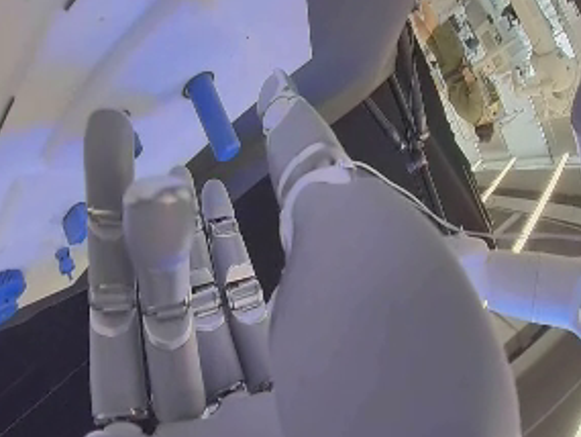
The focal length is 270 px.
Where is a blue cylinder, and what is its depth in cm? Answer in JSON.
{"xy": [225, 143], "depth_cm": 14.6}
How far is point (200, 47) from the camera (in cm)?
13.1
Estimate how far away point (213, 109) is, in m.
0.14
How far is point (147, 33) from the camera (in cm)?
9.8
